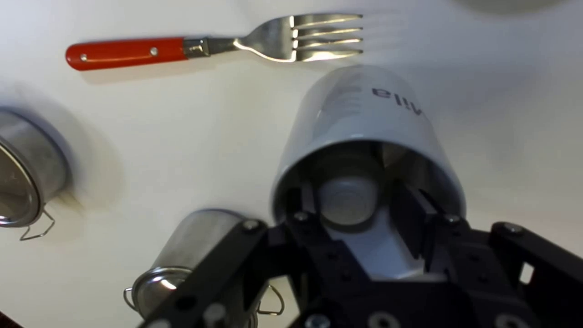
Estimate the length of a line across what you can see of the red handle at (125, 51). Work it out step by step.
Physical span ≈ 1.6 cm
Opposite edges: (124, 40), (127, 66)
Span in the image = sqrt((127 - 124)^2 + (66 - 40)^2) = 26 px
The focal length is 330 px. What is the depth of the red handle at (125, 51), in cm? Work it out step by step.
Depth = focal length * physical span / span in the image = 330 * 1.6 / 26 = 20.3 cm
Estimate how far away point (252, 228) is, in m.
0.116
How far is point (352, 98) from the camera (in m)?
0.164
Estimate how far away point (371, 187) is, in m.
0.169
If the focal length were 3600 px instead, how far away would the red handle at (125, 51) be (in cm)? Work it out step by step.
Depth = focal length * physical span / span in the image = 3600 * 1.6 / 26 = 221.5 cm
